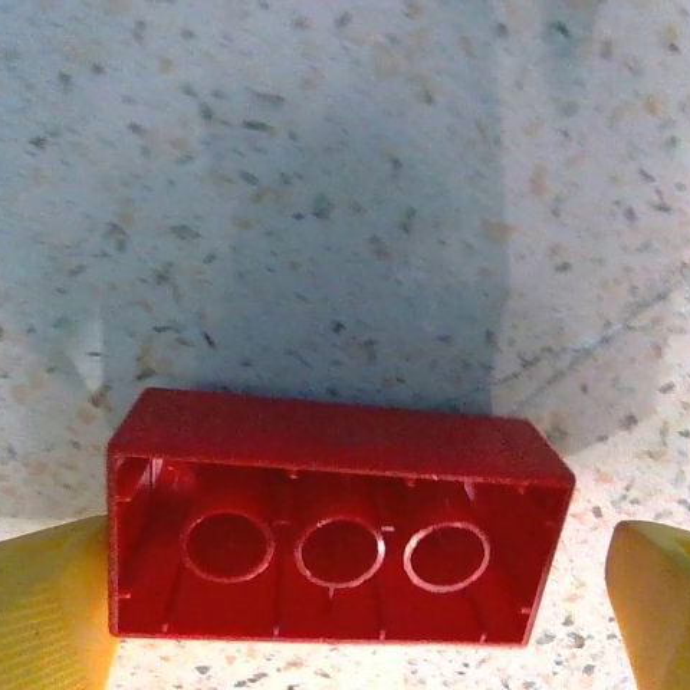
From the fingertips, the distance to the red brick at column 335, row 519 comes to 1.6 cm.
